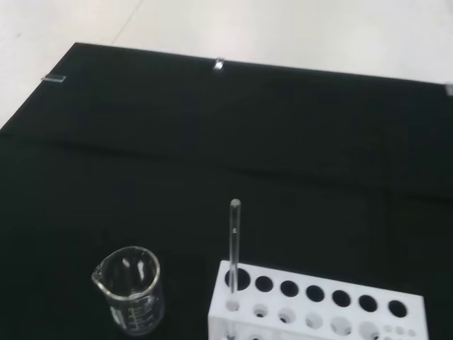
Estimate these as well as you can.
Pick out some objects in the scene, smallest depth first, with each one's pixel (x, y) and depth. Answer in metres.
glass stirring rod: [232, 304], 0.471 m
white test tube rack: [275, 304], 0.471 m
glass beaker: [129, 279], 0.533 m

